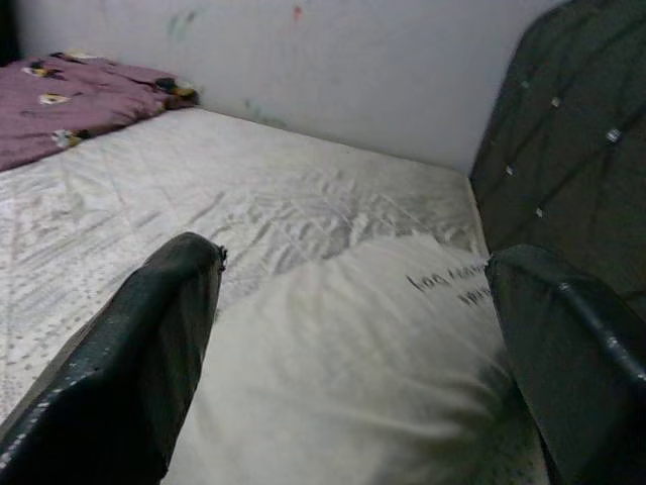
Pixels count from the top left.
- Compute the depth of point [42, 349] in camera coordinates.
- 54.1 cm
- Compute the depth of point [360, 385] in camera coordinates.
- 36.9 cm
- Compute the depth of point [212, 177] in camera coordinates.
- 106.7 cm
